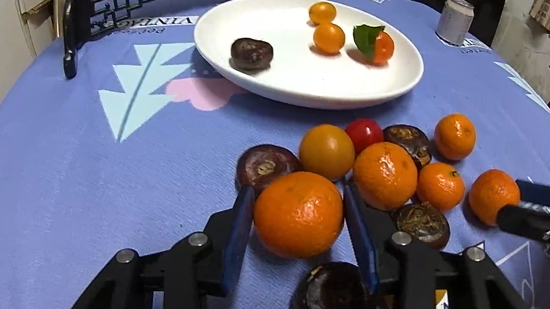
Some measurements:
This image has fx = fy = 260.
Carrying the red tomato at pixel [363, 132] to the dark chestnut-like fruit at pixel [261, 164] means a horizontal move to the left in the frame.
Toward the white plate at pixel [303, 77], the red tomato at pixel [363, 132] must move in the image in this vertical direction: up.
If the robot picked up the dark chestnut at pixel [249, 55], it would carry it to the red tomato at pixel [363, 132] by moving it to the right in the frame.
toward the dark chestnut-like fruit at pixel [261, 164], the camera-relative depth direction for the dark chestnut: closer
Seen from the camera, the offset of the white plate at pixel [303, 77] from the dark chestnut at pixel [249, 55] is 0.05 m to the right, 0.02 m down and 0.02 m forward.
